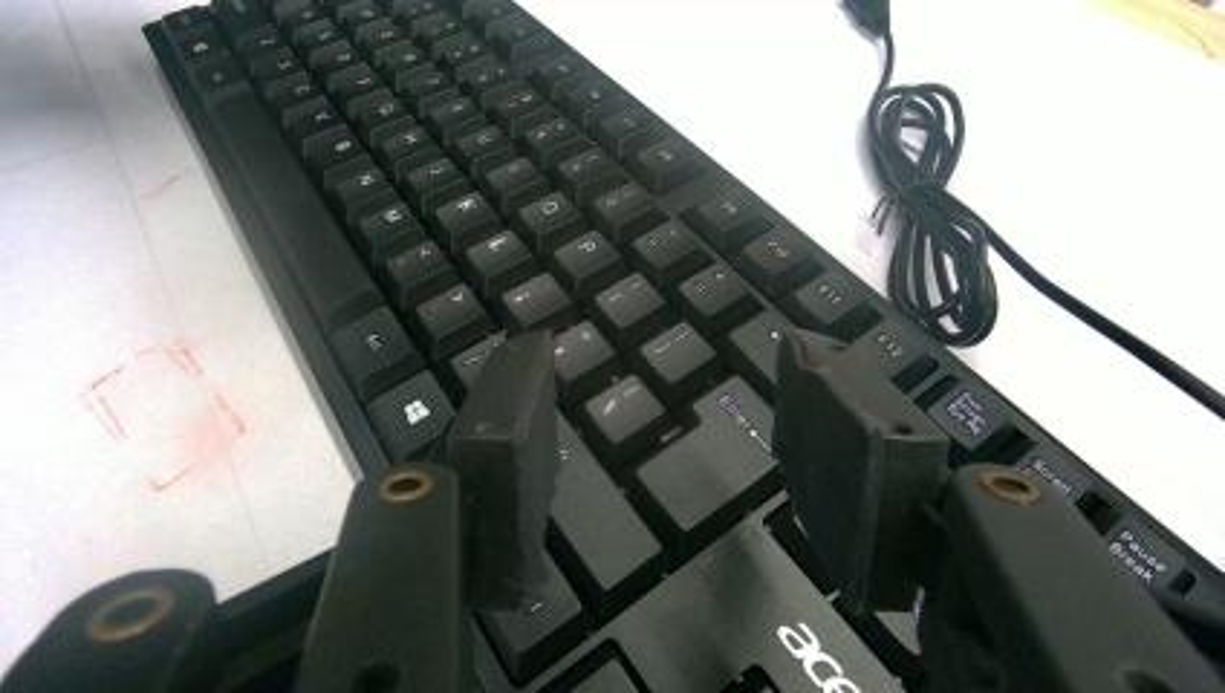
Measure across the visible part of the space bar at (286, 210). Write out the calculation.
True size ≈ 1.6 cm
Opposite edges: (267, 221), (317, 193)
Apparent size = √((317 - 267)² + (221 - 193)²) = 57 px
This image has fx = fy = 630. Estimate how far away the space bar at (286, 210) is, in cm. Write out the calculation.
Depth = focal length × true size / apparent size = 630 × 1.6 / 57 = 17.7 cm
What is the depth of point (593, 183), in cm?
18.1
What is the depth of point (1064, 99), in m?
0.24
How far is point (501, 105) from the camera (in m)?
0.20
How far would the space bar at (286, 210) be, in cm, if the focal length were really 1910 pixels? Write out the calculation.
Depth = focal length × true size / apparent size = 1910 × 1.6 / 57 = 53.6 cm
